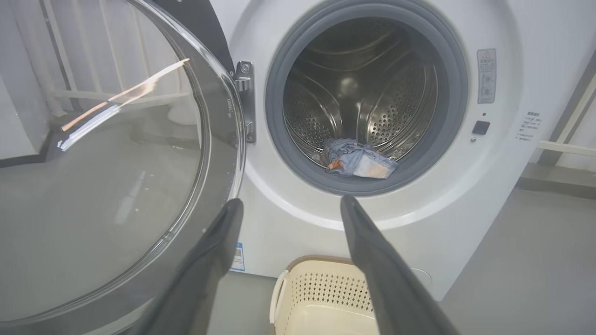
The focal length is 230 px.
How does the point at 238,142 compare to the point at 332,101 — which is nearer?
the point at 238,142

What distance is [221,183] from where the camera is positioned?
27.8 cm

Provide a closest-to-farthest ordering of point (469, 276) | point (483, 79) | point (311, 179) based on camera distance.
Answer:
point (483, 79) → point (311, 179) → point (469, 276)

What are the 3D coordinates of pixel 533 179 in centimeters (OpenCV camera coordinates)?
(111.4, 7.3, 100.7)

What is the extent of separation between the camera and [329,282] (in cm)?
50.2

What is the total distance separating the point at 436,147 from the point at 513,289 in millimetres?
525

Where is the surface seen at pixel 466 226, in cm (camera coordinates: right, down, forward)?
(31.9, 11.8, 41.3)

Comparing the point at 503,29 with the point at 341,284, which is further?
the point at 341,284

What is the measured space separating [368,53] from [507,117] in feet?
1.05

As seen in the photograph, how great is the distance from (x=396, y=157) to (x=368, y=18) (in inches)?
9.59

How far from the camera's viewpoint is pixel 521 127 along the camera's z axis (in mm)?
324

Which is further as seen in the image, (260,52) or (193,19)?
(260,52)

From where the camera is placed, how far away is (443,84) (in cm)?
34.1

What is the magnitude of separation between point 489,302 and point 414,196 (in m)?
0.39

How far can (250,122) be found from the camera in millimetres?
387

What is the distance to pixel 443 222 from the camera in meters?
0.42

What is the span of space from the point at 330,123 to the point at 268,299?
0.48 m

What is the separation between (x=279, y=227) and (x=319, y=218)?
86 mm

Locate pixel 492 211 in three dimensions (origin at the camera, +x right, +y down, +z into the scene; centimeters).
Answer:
(35.1, 8.6, 39.2)

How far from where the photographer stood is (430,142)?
1.237 ft

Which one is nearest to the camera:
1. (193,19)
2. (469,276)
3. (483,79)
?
(193,19)

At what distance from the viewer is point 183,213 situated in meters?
0.28

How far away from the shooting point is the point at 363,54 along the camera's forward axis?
53.8cm
